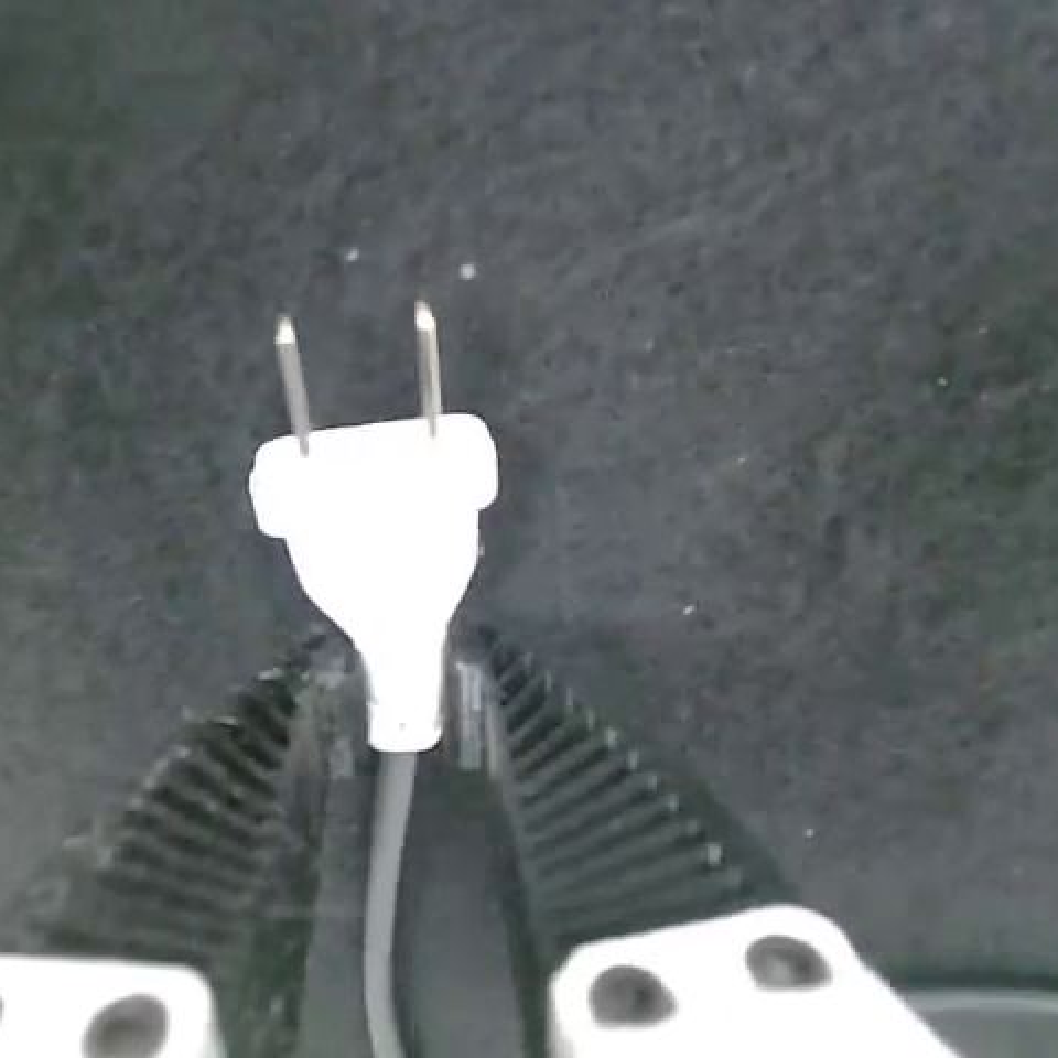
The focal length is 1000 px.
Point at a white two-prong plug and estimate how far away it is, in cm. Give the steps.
Position in the image: (375, 519)
Edge pixels: (249, 498), (478, 542)
Size in the image = √((478 − 249)² + (542 − 498)²) = 233 px
True size ≈ 2.5 cm
Depth = focal length × true size / size in the image = 1000 × 2.5 / 233 = 10.7 cm
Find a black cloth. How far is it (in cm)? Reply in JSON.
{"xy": [840, 331], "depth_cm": 10.8}
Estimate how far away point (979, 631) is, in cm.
12.3
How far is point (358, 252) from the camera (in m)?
0.102
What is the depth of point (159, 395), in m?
0.106
